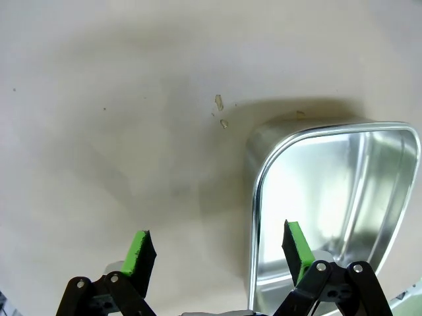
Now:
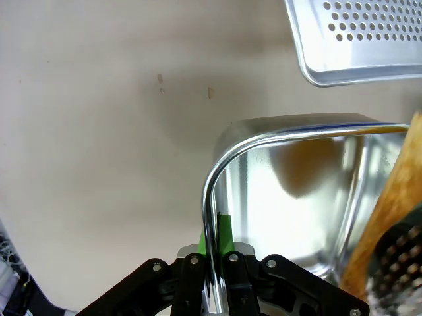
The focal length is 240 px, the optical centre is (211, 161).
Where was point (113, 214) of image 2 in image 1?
[155, 295]
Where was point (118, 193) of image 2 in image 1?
[161, 274]
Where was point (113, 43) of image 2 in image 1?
[124, 44]
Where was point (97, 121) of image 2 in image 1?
[114, 183]
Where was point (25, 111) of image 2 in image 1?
out of view
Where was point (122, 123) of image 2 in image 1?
[158, 183]
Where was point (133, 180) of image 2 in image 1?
[183, 257]
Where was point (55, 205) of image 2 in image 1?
hidden
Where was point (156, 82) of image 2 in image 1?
[213, 109]
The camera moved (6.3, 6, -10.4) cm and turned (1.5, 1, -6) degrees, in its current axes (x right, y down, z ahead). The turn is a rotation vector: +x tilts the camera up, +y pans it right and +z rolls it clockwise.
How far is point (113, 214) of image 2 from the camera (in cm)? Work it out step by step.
In image 1: (155, 295)
Lens distortion: too large to triangulate
Depth ≈ 31.0 cm
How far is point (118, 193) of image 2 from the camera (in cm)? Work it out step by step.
In image 1: (161, 274)
Lens distortion: too large to triangulate
Depth ≈ 29.9 cm
